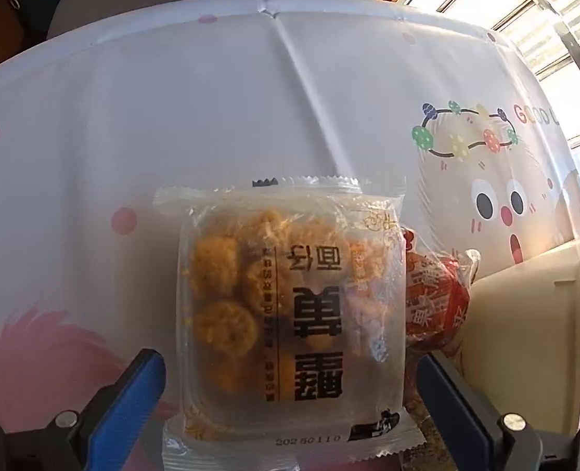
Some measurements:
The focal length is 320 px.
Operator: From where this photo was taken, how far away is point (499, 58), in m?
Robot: roughly 0.247 m
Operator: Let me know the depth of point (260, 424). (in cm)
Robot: roughly 9.4 cm
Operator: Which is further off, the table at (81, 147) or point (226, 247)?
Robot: the table at (81, 147)
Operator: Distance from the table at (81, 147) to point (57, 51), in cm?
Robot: roughly 8.5 cm
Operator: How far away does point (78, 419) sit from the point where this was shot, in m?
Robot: roughly 0.061 m
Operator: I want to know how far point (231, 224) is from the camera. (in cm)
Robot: roughly 10.8 cm
